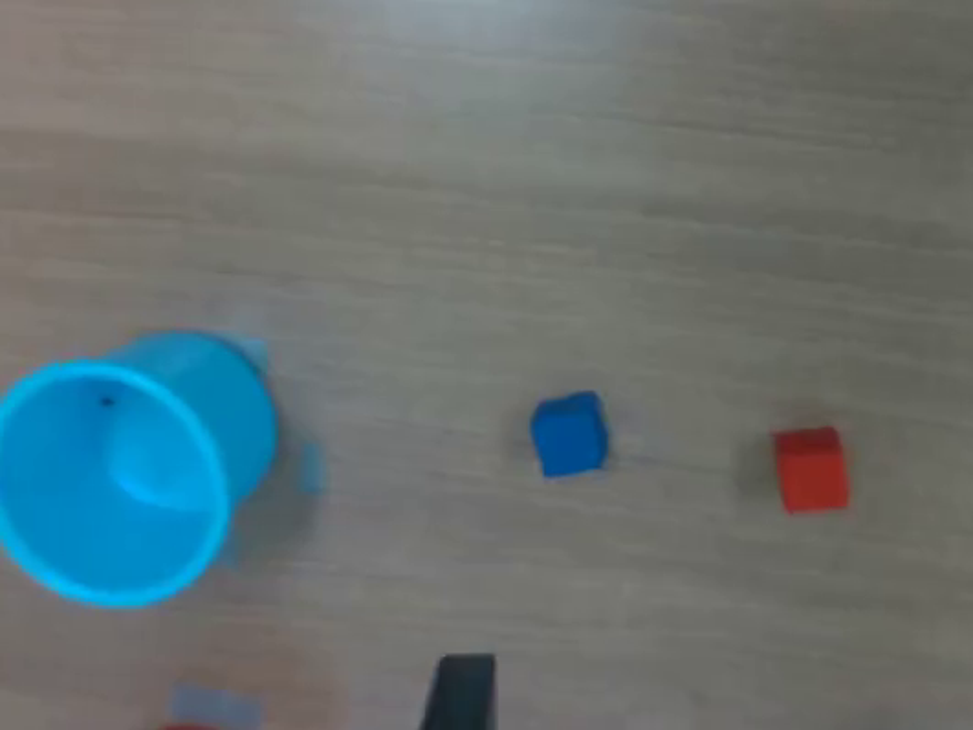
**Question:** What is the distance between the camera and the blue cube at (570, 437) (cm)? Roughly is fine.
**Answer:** 46 centimeters from the camera.

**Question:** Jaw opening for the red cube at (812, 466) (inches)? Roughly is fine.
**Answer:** Roughly 1 inch.

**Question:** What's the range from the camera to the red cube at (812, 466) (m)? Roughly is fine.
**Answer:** 0.45 meters.

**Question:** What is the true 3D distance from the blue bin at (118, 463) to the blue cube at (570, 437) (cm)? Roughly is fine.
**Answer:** It comes to 21 centimeters.

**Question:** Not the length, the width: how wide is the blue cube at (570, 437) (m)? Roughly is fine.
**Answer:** About 0.03 meters, judging by the image.

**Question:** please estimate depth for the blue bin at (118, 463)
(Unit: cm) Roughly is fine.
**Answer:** Estimated at 50 centimeters.

